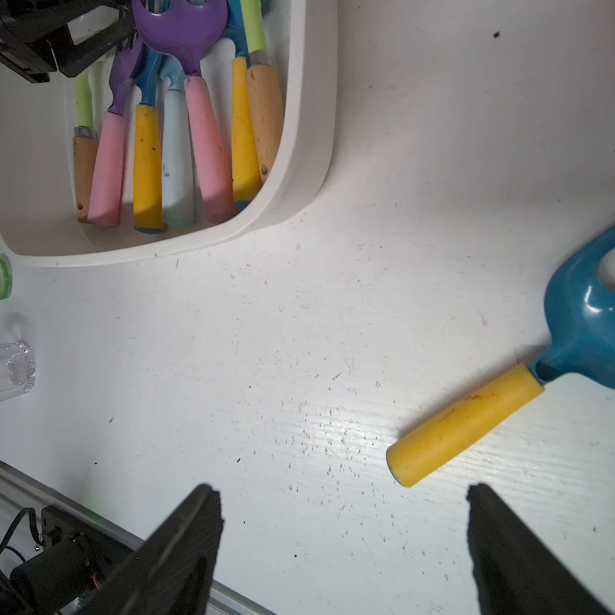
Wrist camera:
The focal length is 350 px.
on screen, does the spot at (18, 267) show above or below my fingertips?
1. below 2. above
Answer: 2
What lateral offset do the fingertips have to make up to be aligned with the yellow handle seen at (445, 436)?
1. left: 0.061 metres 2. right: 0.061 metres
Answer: 2
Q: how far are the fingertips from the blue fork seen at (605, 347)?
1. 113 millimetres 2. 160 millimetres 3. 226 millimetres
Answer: 2
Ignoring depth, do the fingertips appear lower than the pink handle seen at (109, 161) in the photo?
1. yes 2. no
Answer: 1
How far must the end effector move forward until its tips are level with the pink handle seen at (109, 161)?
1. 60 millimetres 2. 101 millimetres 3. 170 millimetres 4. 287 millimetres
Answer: 4
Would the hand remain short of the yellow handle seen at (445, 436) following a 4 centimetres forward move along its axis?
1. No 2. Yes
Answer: 2
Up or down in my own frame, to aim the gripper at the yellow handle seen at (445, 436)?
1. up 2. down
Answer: 2
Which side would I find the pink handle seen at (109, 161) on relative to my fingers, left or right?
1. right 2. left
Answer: 2
